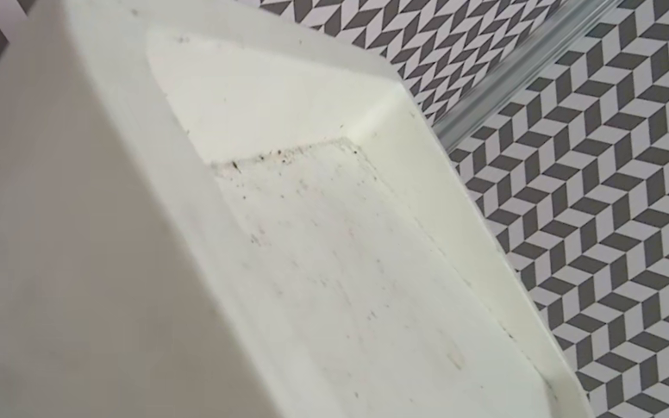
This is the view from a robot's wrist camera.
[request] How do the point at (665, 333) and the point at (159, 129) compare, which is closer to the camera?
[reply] the point at (159, 129)
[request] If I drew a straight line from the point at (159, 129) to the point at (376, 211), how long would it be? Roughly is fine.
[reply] ~185 mm
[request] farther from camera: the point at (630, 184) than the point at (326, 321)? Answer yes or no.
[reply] yes
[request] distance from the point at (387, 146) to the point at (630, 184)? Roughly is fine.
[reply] ~558 mm
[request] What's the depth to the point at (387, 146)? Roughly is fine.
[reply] ~292 mm
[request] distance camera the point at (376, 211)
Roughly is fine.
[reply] ~261 mm
